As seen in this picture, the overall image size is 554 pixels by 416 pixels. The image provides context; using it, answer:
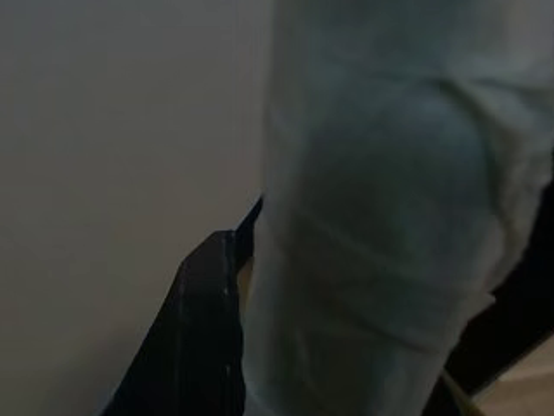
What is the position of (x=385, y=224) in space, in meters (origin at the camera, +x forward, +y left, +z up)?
(0.062, -0.009, -0.001)

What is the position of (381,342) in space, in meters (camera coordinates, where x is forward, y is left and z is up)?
(0.063, -0.009, -0.012)

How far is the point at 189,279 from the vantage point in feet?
0.27

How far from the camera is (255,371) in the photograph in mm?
63

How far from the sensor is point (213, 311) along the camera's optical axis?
79 millimetres

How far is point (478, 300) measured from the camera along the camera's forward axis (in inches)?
2.62

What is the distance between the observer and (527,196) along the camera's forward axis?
0.214 ft

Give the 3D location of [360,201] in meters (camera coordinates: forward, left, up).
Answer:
(0.062, -0.007, 0.000)

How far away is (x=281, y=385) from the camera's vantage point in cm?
6.2

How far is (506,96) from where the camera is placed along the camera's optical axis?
0.192 feet

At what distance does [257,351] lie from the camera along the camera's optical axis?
0.206 feet

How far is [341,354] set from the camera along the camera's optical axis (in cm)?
6.2
